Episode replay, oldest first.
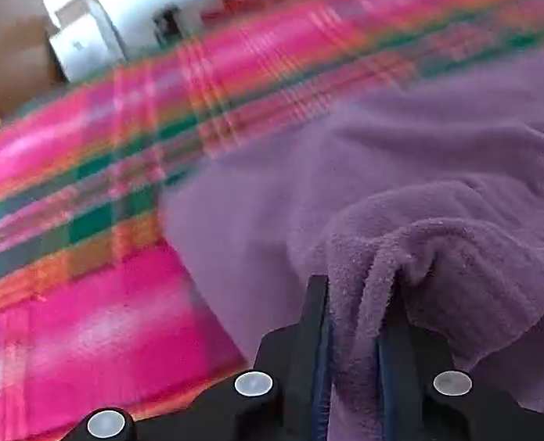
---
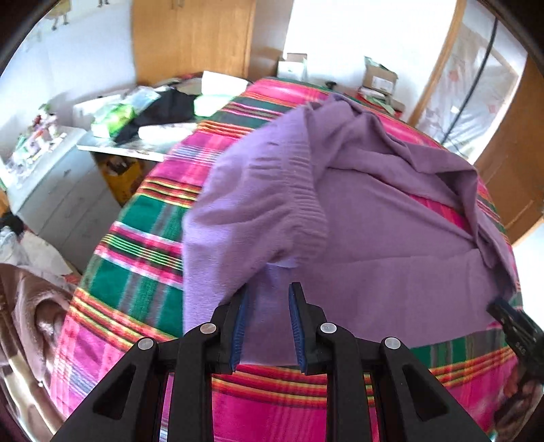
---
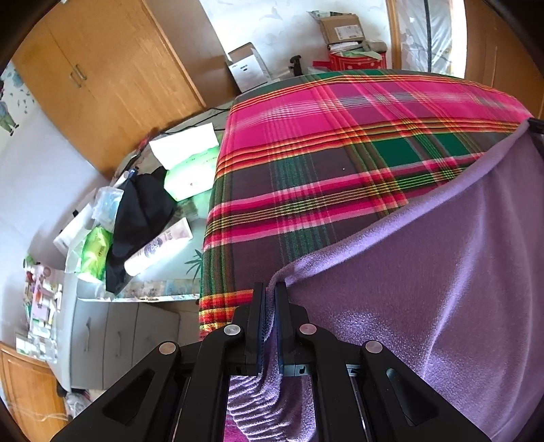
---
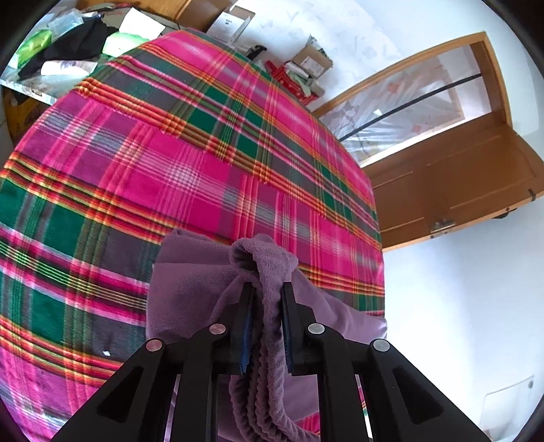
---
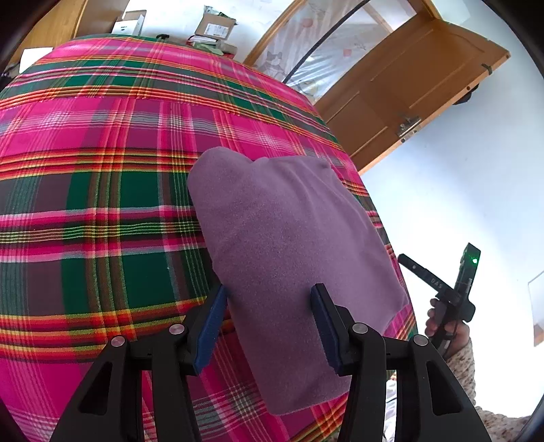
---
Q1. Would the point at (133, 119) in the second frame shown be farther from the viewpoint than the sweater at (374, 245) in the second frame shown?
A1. Yes

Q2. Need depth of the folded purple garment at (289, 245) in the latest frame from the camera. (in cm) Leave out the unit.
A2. 13.3

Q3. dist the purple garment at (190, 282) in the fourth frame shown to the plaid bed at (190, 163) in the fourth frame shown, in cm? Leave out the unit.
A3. 13.8

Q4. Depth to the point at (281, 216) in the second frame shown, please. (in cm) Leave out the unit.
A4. 14.0

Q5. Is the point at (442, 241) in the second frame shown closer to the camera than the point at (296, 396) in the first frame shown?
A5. No

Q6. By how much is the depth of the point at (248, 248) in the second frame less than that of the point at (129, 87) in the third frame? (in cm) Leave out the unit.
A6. 38.3

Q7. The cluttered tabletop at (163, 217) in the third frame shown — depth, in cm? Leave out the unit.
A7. 38.4

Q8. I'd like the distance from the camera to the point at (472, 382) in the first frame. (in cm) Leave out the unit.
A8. 7.6

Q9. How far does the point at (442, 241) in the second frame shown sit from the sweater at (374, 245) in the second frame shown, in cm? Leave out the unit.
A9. 12.5

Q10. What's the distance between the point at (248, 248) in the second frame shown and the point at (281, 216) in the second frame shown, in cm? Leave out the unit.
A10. 3.2

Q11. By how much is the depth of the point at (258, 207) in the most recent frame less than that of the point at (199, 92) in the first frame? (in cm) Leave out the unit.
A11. 28.6

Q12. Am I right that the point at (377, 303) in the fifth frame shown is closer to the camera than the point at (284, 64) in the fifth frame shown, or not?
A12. Yes

